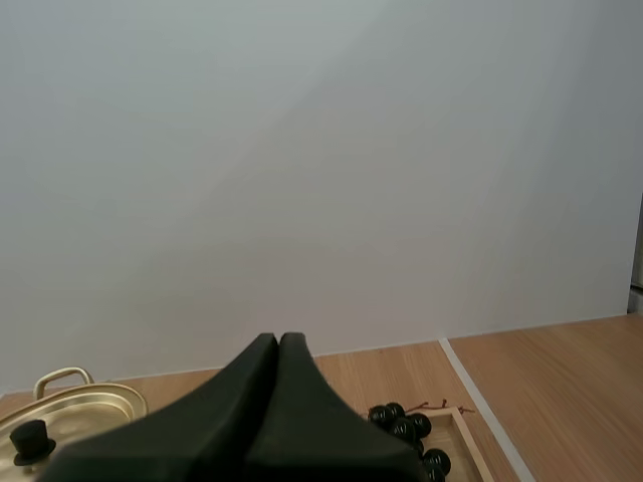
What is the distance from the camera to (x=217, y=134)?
0.43 m

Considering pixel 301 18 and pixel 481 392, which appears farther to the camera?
pixel 481 392

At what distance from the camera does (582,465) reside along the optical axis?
33.0 centimetres

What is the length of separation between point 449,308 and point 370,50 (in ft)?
1.09

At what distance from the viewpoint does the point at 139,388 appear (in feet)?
1.68

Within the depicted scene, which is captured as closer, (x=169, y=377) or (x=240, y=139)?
(x=240, y=139)

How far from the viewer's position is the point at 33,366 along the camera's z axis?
0.52 m

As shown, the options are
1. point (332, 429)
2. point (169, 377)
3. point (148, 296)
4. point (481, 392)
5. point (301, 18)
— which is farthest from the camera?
point (169, 377)

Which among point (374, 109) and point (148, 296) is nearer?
point (374, 109)

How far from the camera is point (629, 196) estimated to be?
0.48 meters

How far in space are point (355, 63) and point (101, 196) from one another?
1.067 ft

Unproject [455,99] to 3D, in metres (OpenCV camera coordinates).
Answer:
(0.144, -0.161, 0.431)

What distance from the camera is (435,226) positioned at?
0.48 meters

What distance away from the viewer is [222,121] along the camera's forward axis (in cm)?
42.9

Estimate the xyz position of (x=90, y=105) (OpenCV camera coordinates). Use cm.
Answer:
(-25.5, -15.1, 41.7)

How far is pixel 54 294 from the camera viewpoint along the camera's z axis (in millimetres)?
490

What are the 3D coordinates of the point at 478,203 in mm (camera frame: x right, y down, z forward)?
(186, -51, 473)

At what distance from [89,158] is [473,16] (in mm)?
445

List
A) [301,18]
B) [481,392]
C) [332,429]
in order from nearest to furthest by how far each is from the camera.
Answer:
1. [332,429]
2. [301,18]
3. [481,392]

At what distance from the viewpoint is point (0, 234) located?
1.514 feet

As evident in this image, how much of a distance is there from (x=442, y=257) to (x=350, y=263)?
118mm

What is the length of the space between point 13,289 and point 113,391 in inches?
8.82

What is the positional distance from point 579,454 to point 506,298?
21.1cm
